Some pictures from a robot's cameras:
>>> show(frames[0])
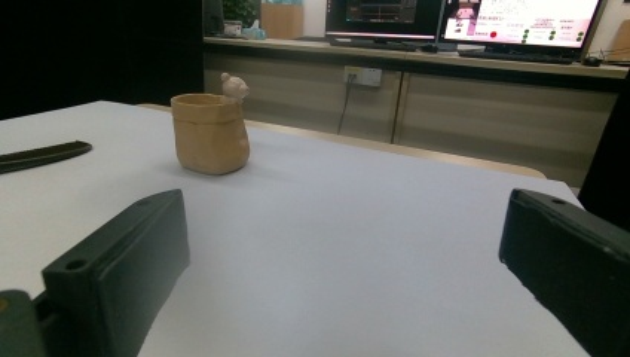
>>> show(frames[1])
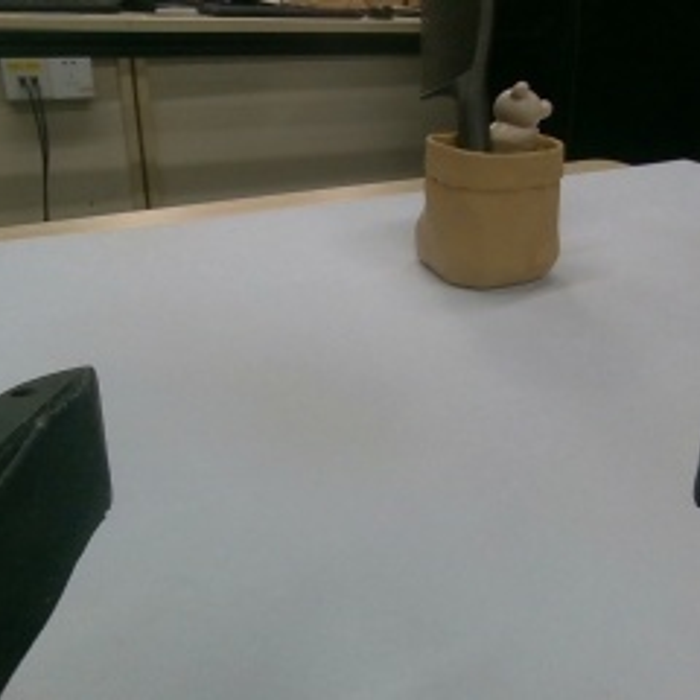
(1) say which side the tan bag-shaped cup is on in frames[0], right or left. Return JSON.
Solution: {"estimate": "left"}
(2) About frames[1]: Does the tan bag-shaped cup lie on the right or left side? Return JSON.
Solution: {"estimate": "right"}
